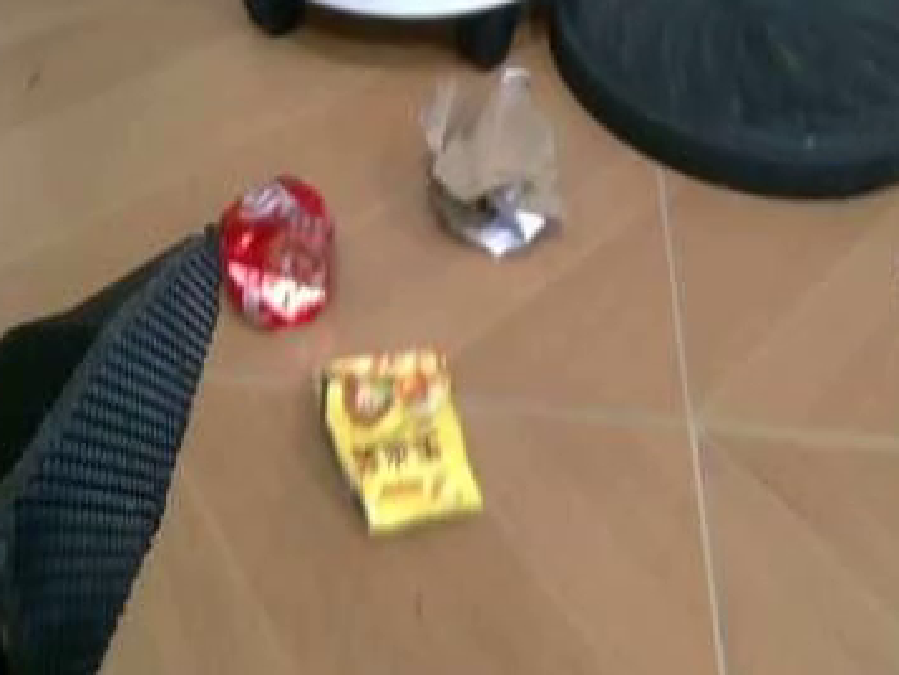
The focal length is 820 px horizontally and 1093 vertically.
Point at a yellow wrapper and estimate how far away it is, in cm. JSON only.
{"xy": [394, 424], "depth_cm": 54.6}
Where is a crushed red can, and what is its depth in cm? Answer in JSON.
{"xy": [275, 230], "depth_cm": 60.9}
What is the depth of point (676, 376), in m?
0.602
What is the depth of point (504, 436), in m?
0.564
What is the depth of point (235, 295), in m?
0.607
